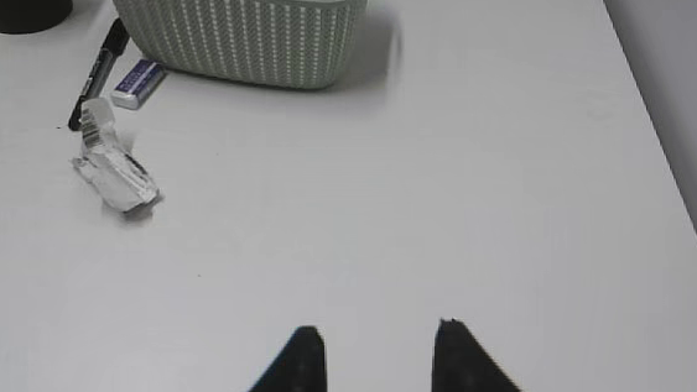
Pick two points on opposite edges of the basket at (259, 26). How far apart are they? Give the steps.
Real size: about 18.2 cm
Edges: (128, 29), (357, 29)
Size in pixels = 357 - 128 = 229 px
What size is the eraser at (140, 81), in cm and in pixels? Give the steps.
Real size: about 4.8 cm
Edges: (120, 107), (155, 63)
Size in pixels = sqrt((155 - 120)^2 + (107 - 63)^2) = 56 px
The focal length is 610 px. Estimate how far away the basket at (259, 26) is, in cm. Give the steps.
Depth = focal length * real size / size in pixels = 610 * 18.2 / 229 = 48.5 cm
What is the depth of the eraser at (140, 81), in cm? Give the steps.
Depth = focal length * real size / size in pixels = 610 * 4.8 / 56 = 52.3 cm
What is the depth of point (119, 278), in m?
0.39
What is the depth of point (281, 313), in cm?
38.1
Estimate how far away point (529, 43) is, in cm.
58.6
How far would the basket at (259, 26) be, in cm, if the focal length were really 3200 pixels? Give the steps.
Depth = focal length * real size / size in pixels = 3200 * 18.2 / 229 = 254.3 cm
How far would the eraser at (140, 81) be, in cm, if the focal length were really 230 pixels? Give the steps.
Depth = focal length * real size / size in pixels = 230 * 4.8 / 56 = 19.7 cm
